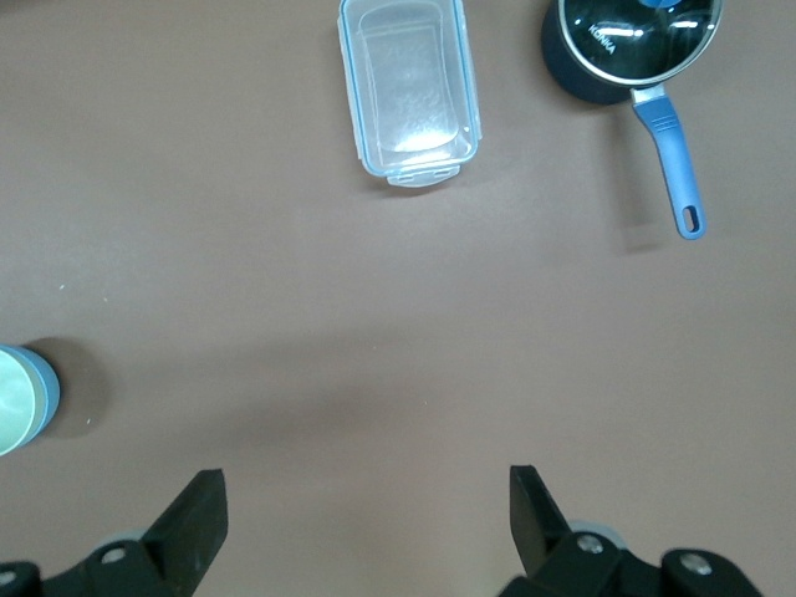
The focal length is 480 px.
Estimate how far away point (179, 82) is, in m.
0.60
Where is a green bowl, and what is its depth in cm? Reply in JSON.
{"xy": [15, 401], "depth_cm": 62.0}
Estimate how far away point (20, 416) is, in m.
0.61
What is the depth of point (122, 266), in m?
0.62
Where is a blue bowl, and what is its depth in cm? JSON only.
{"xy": [47, 391], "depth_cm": 58.6}
